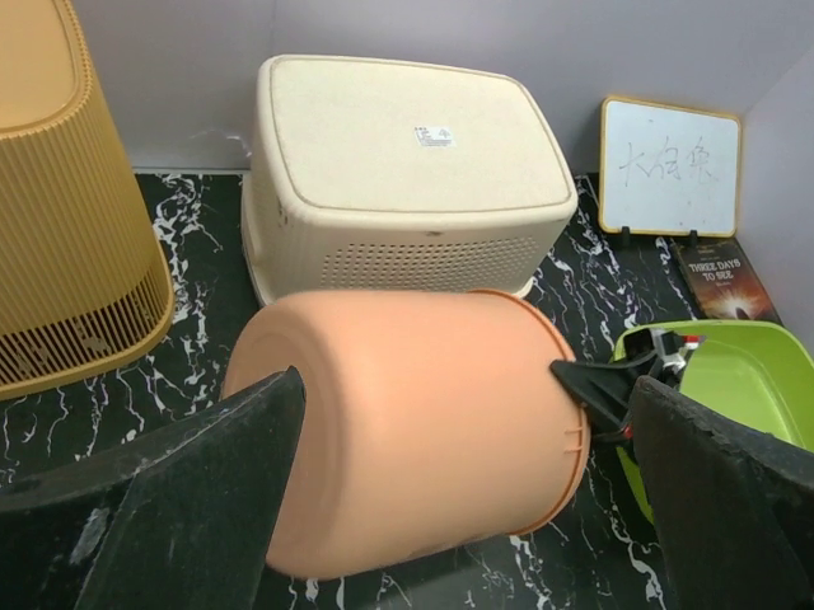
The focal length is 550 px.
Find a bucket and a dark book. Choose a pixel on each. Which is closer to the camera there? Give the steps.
Bucket: pixel (445, 444), depth ≈ 37.6 cm
Dark book: pixel (717, 272), depth ≈ 94.5 cm
Depths: 37.6 < 94.5
Closer to the camera: bucket
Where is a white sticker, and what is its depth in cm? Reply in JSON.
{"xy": [434, 136], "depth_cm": 60.4}
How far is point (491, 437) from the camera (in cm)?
40.6
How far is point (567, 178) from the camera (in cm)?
64.3
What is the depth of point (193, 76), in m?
0.624
